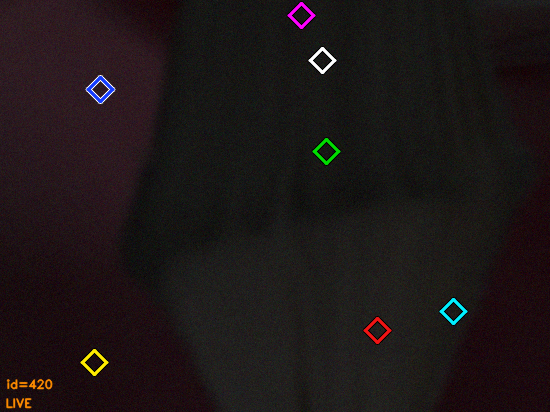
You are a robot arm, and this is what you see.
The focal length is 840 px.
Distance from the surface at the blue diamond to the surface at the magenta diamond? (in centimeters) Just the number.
24.8

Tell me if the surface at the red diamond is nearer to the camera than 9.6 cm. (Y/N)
Y

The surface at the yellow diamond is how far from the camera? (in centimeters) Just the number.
27.9

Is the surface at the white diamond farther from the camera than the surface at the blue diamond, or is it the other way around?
surface at the blue diamond

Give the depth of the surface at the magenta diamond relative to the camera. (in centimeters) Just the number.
4.9

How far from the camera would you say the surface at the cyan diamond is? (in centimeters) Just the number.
5.3

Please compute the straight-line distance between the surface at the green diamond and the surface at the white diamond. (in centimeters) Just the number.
0.6

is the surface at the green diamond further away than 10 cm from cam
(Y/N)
N

